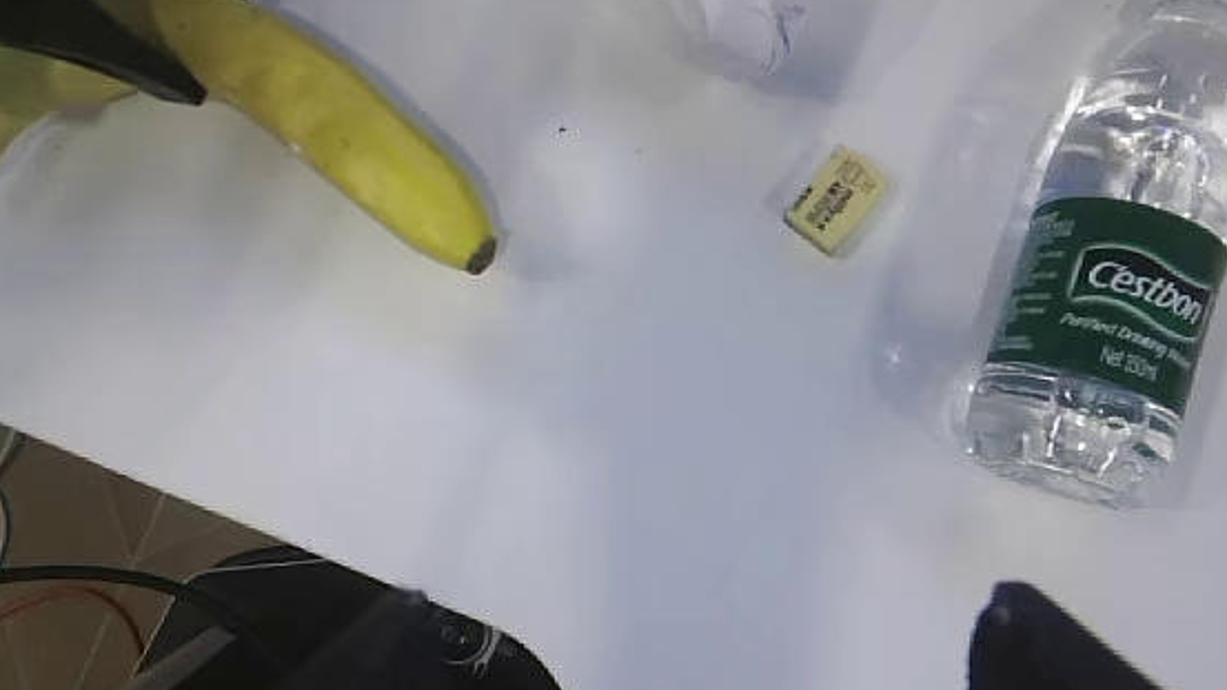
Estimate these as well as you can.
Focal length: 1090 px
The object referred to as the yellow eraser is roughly 0.034 m long.
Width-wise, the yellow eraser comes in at 0.022 m.
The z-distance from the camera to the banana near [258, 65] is 0.362 m.
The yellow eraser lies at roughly 0.371 m from the camera.
